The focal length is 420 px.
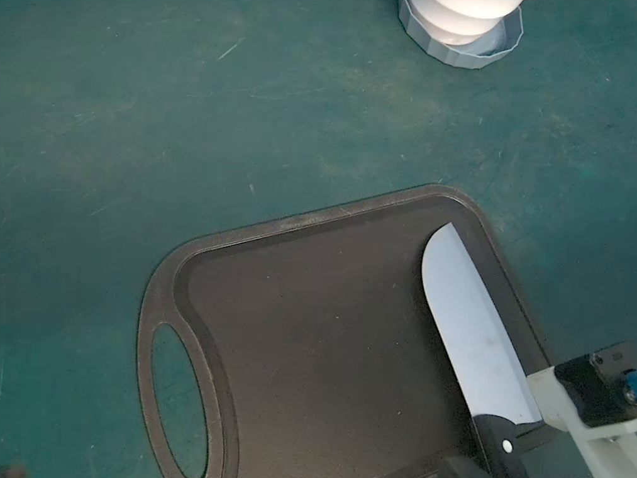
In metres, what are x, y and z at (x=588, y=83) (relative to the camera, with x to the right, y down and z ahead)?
(0.271, -0.153, 0.498)

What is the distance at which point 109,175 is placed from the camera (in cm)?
29.9

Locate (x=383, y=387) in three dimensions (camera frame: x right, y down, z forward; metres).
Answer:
(0.042, 0.098, 0.322)

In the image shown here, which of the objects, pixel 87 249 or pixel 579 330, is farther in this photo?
pixel 579 330

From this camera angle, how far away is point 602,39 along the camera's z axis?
0.53 meters

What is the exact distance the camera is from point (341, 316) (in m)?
0.33

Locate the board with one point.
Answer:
(318, 376)

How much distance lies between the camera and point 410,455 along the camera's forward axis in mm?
314

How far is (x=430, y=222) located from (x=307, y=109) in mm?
138

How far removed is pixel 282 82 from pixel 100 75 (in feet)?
0.52

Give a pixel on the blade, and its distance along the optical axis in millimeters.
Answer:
(469, 329), 352 millimeters

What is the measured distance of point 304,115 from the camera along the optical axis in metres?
0.37

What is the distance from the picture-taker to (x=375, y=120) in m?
0.40

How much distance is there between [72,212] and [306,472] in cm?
23.3

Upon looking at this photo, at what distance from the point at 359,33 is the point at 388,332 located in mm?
270

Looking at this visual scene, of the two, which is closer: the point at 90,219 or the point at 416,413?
the point at 90,219

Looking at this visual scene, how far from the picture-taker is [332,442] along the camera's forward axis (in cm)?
29.8

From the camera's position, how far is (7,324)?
0.25 m
